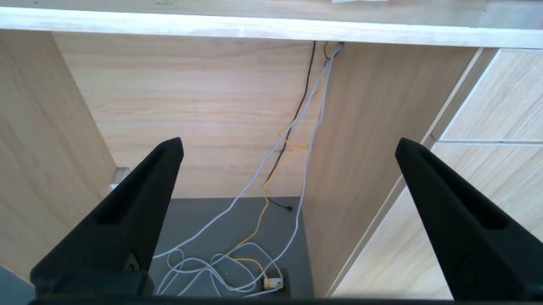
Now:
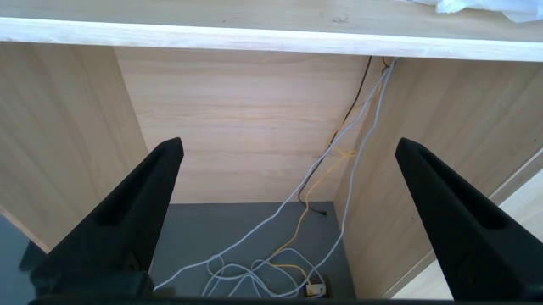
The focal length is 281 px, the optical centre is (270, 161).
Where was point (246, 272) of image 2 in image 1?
[205, 266]
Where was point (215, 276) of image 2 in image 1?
[174, 269]
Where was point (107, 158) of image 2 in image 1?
[47, 149]
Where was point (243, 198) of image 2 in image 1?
[209, 193]
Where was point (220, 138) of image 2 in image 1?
[176, 132]
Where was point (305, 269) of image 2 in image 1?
[263, 263]
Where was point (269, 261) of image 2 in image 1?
[229, 255]
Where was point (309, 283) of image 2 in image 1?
[265, 277]
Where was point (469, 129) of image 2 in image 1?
[383, 118]
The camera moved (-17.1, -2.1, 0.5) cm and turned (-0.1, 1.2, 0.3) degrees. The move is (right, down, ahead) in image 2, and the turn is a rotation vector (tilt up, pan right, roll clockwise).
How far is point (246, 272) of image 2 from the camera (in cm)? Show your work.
Same point in image 1: (205, 266)
Lens distortion: small
With the camera's turn undone = (205, 266) rotated by (0.1, -1.2, -0.3) degrees = (199, 266)
Disparity in x = 199 - 246 = -47 px
Pixels from centre = 199 - 270 = -71 px
Depth = (focal length × move right - pixels from centre × move ahead) / disparity = (281 × (-17.1) - (-71) × 0.5) / (-47) = (-4805.1 - (-35.5)) / (-47) = -4769.6 / (-47) = 101.5 cm
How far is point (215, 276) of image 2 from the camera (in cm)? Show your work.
Same point in image 1: (174, 269)
Lens distortion: small
With the camera's turn undone = (174, 269) rotated by (0.1, -1.2, -0.3) degrees = (168, 270)
Disparity in x = 168 - 215 = -47 px
Pixels from centre = 168 - 270 = -102 px
Depth = (focal length × move right - pixels from centre × move ahead) / disparity = (281 × (-17.1) - (-102) × 0.5) / (-47) = (-4805.1 - (-51)) / (-47) = -4754.1 / (-47) = 101.2 cm
